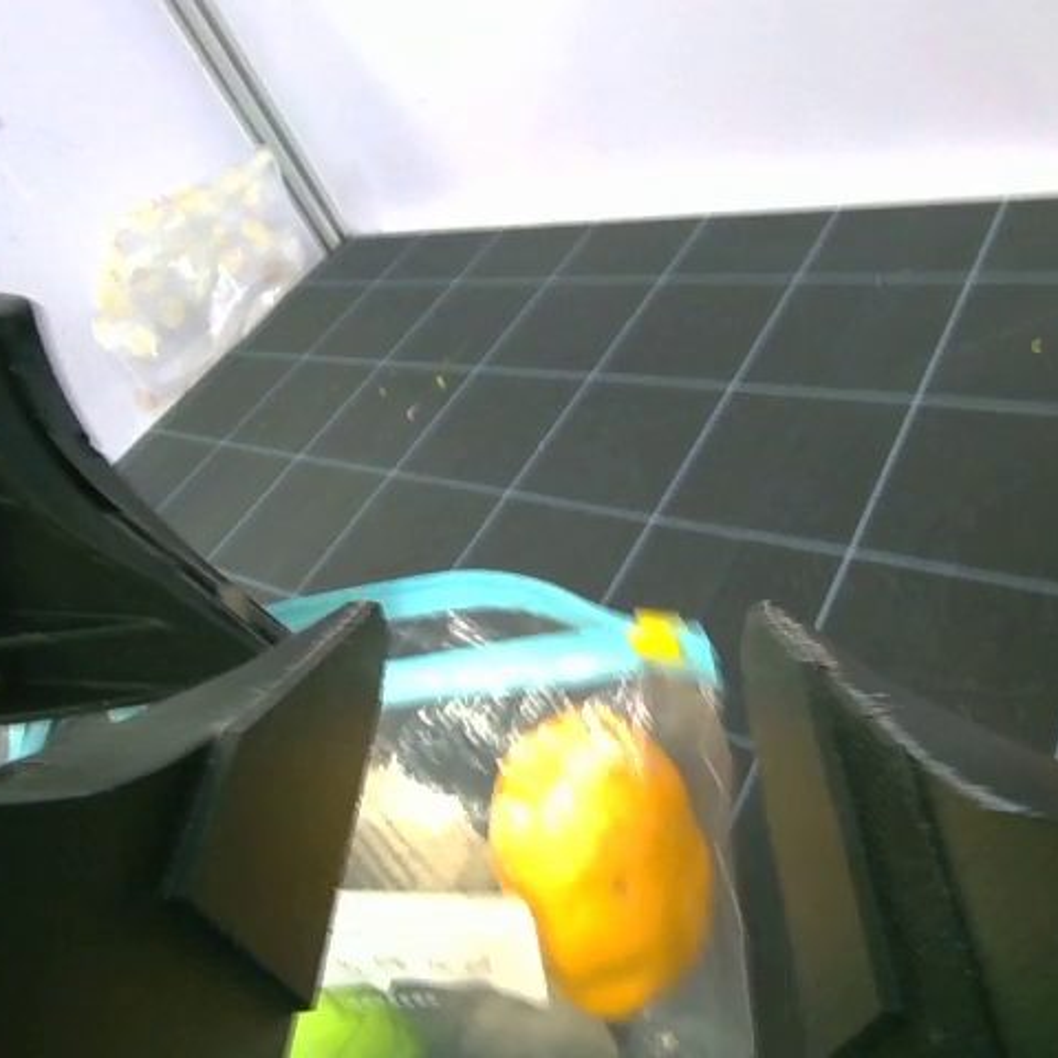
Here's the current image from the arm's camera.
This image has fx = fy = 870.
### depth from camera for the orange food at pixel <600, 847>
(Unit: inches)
Its depth is about 8.8 in.

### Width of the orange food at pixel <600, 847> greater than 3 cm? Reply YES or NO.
YES

